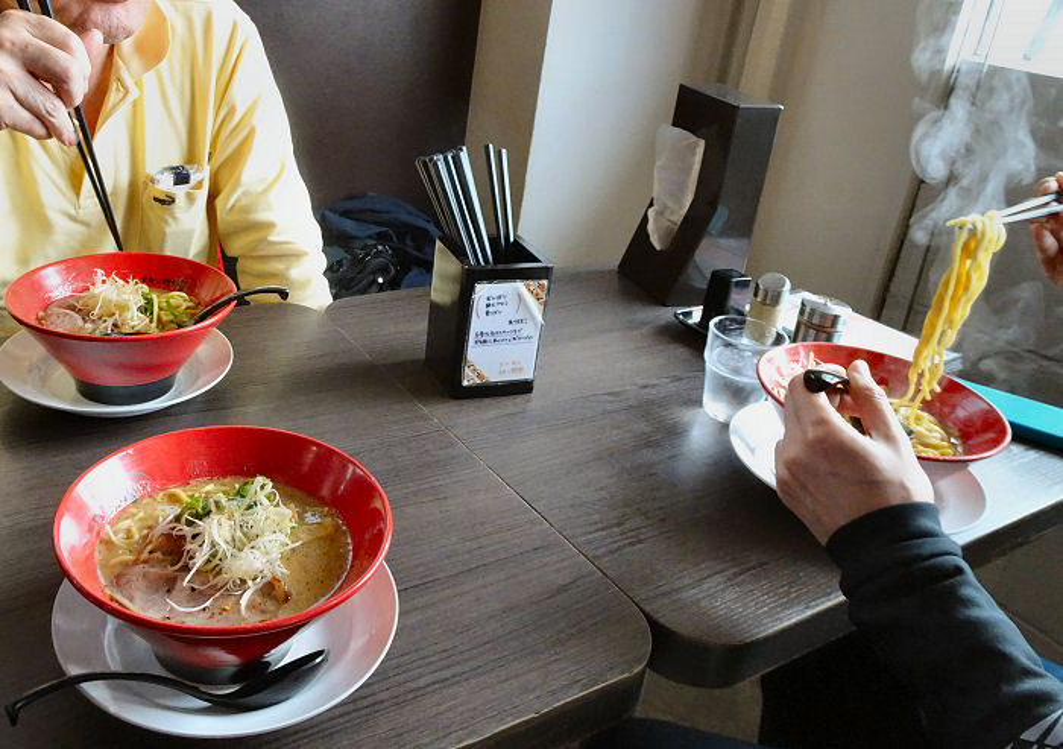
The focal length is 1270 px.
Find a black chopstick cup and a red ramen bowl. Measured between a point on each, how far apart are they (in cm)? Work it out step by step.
Black chopstick cup: pixel (488, 319), depth: about 106.3 cm
Red ramen bowl: pixel (219, 462), depth: about 82.0 cm
Offset across the image: about 19.5 cm
Depth offset = 106.3 - 82.0 = 24.3 cm
Distance = sqrt(offset across the image^2 + depth offset^2) = sqrt(19.5^2 + 24.3^2) = 31.2 cm
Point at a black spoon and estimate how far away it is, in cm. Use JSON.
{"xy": [225, 699], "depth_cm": 71.1}
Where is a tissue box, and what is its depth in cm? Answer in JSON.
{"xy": [712, 195], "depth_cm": 135.4}
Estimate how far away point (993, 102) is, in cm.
184.4
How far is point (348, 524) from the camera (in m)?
0.795
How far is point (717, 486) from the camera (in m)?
1.006
